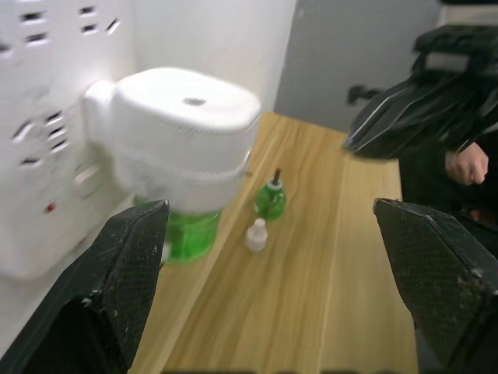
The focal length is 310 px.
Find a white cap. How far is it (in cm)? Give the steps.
Location: (256, 234)
Endpoints: (252, 251), (261, 218)
Size in pixels = sqrt((261 - 252)^2 + (251 - 218)^2) = 34 px
Actual size: about 4.0 cm
Distance from the camera = focal length * actual size / size in pixels = 310 * 4.0 / 34 = 36.5 cm
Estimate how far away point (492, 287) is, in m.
0.058
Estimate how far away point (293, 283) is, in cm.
32.8
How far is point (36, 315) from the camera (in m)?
0.058
